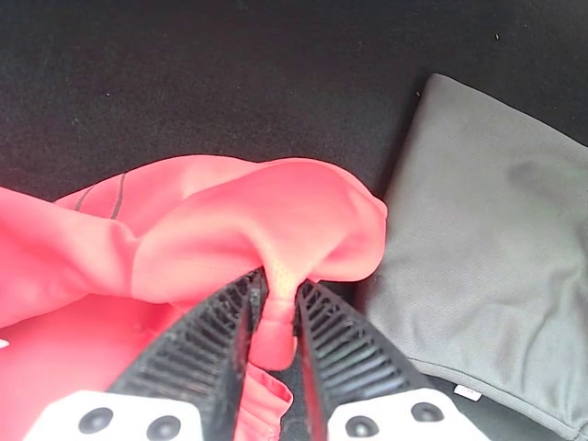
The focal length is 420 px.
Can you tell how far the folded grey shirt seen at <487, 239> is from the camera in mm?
222 mm
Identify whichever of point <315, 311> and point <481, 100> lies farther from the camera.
point <481, 100>
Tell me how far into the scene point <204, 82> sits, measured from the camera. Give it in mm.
234 mm
